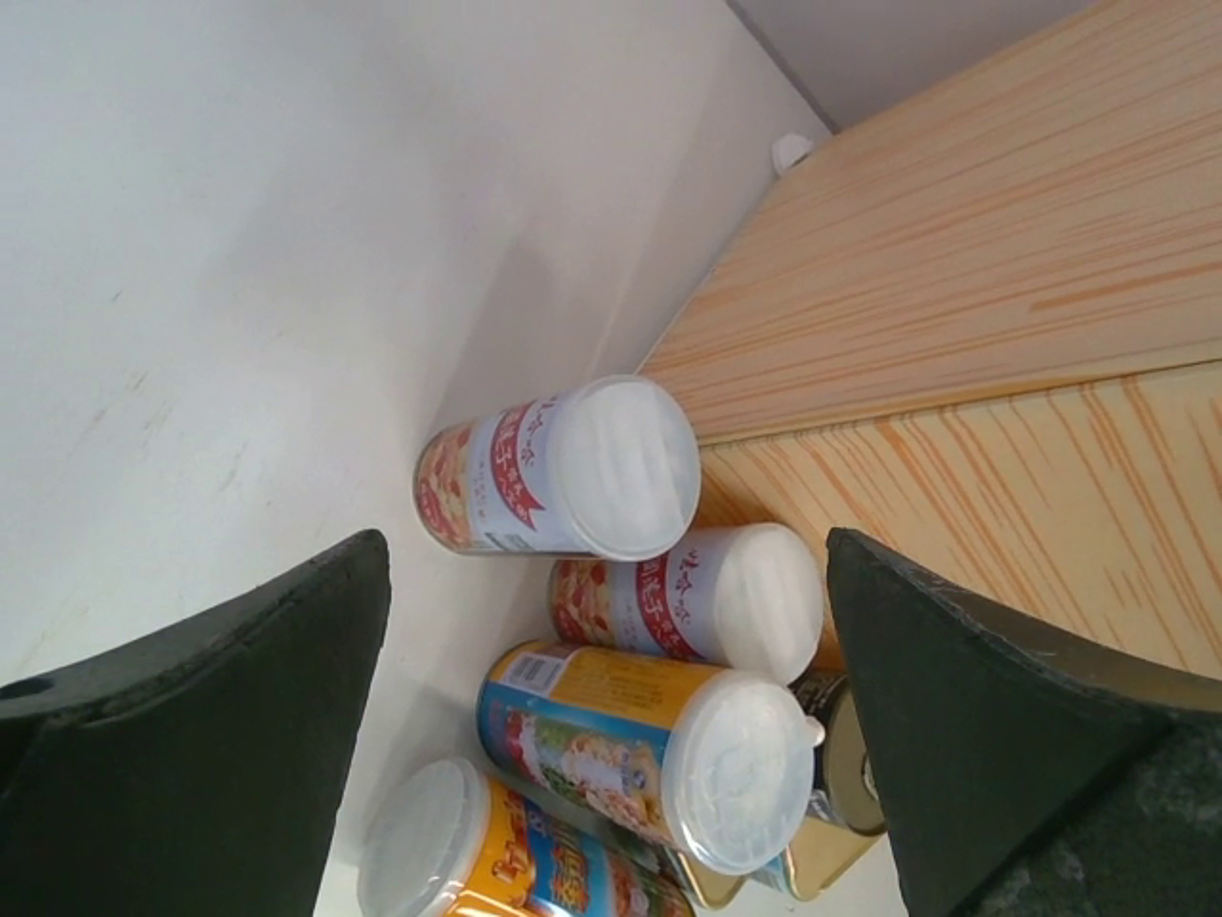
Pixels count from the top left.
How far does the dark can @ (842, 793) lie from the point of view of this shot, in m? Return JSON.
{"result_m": 0.338}
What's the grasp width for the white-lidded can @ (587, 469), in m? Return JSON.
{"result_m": 0.057}
